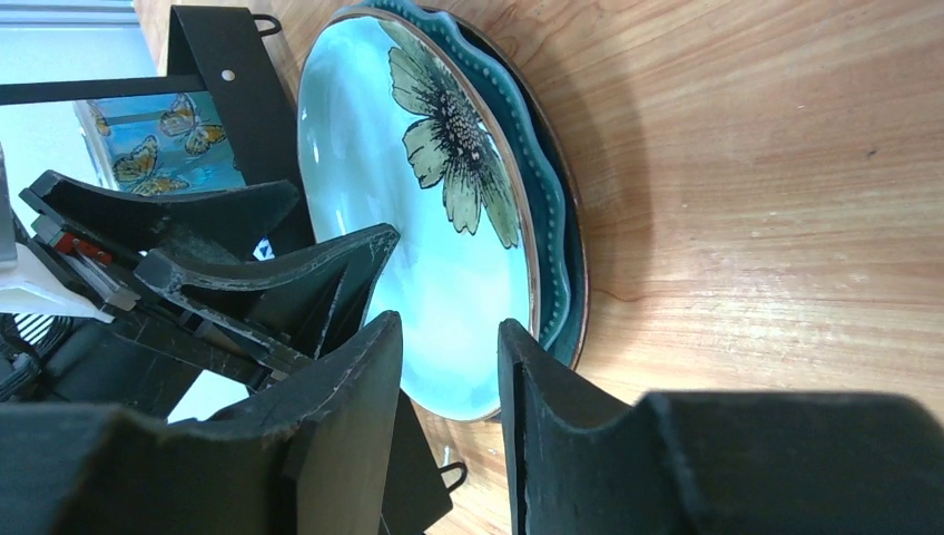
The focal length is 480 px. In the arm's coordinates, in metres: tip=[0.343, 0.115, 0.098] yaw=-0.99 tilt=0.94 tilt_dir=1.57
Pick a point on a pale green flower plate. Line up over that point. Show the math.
Pale green flower plate: pixel (367, 167)
Going straight down, the gripper lands at: (532, 285)
Offset right in the image ~ -0.126 m
Offset up in the image ~ 0.021 m
Image right, in the arm's axes = (cos(yaw), sin(yaw)) = (cos(-0.99), sin(-0.99)) = (0.549, -0.836)
Image up, in the arm's axes = (-sin(yaw), cos(yaw)) = (0.836, 0.549)
Move = offset right * image right + offset up * image up = -0.126 * (0.549, -0.836) + 0.021 * (0.836, 0.549) = (-0.052, 0.117) m
Goal = tip + move = (0.343, 0.115) + (-0.052, 0.117) = (0.291, 0.232) m
Length of the move = sqrt((-0.052)**2 + 0.117**2) = 0.128 m
Lined up already (within 0.02 m)? 0.128 >= 0.02, so no
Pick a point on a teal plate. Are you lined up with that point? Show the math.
Teal plate: pixel (553, 223)
Going straight down, the gripper lands at: (532, 285)
Offset right in the image ~ 0.001 m
Offset up in the image ~ 0.022 m
Image right, in the arm's axes = (cos(yaw), sin(yaw)) = (cos(-0.99), sin(-0.99)) = (0.549, -0.836)
Image up, in the arm's axes = (-sin(yaw), cos(yaw)) = (0.836, 0.549)
Move = offset right * image right + offset up * image up = 0.001 * (0.549, -0.836) + 0.022 * (0.836, 0.549) = (0.019, 0.011) m
Goal = tip + move = (0.343, 0.115) + (0.019, 0.011) = (0.362, 0.126) m
Length of the move = sqrt(0.019**2 + 0.011**2) = 0.022 m
Lined up (within 0.02 m)? 0.022 >= 0.02, so no
